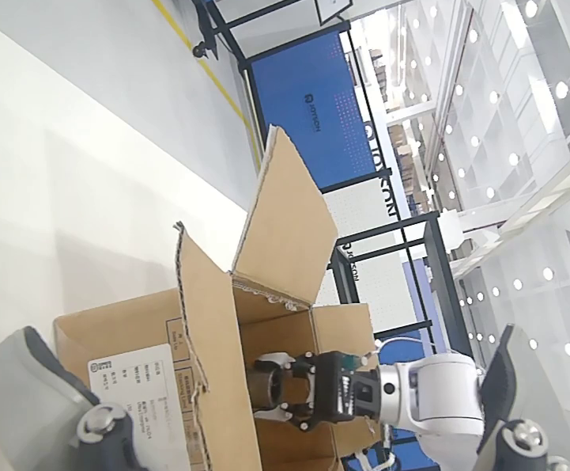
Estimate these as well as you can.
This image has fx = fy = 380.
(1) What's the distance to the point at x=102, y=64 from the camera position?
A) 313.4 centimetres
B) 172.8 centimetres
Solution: B) 172.8 centimetres
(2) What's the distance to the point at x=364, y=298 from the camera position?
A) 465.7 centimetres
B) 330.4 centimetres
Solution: B) 330.4 centimetres
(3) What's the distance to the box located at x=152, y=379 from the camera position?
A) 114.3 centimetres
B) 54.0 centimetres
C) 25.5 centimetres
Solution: C) 25.5 centimetres
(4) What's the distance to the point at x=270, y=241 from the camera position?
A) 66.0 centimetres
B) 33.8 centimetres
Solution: B) 33.8 centimetres
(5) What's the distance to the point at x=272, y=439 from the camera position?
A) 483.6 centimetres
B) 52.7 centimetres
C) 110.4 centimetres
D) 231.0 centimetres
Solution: B) 52.7 centimetres
